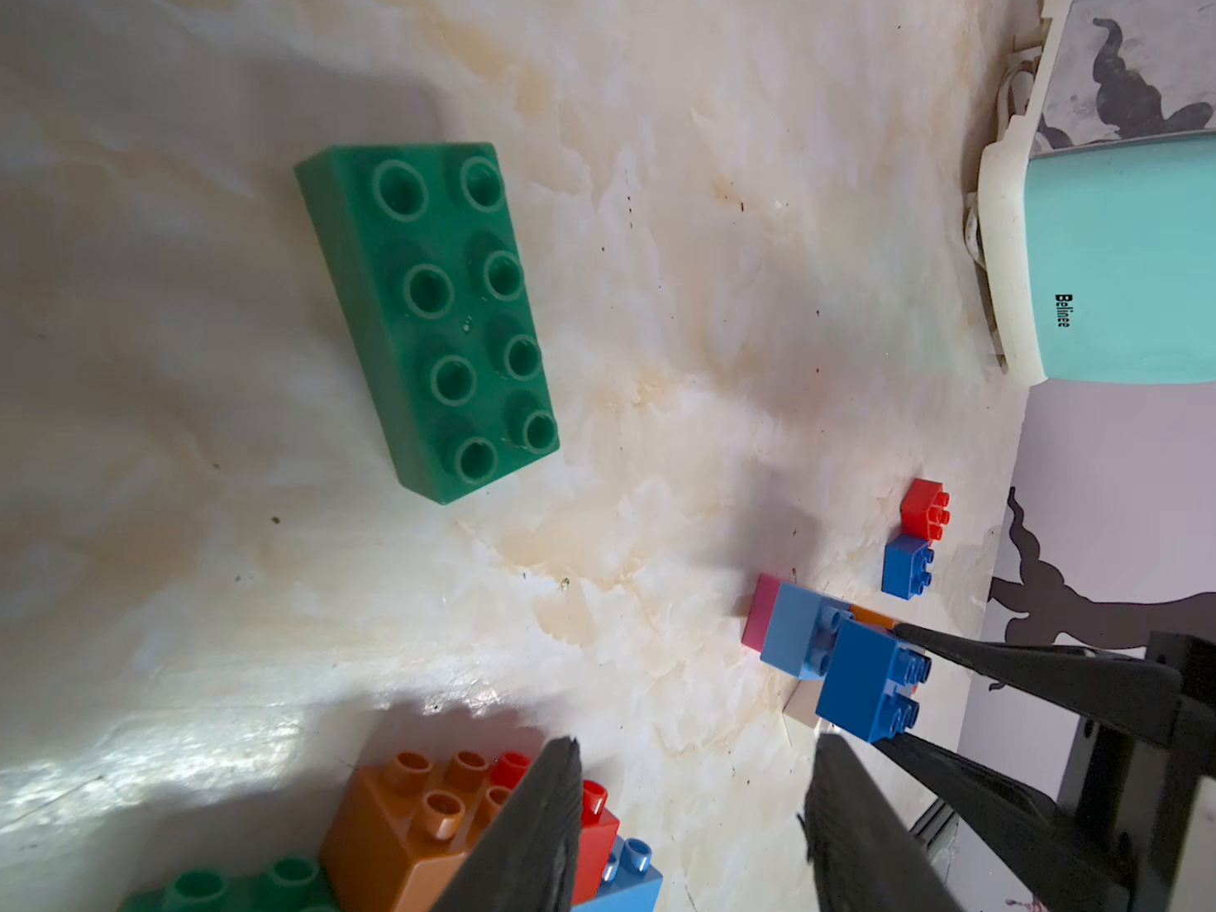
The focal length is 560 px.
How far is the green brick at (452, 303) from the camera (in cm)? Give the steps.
True size ≈ 3.4 cm
Opposite edges: (353, 337), (523, 280)
Size in pixels = √((523 − 353)² + (337 − 280)²) = 179 px
Depth = focal length × true size ÷ size in pixels = 560 × 3.4 ÷ 179 = 10.6 cm
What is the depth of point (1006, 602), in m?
0.739
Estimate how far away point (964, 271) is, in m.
0.419
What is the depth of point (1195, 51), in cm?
33.7
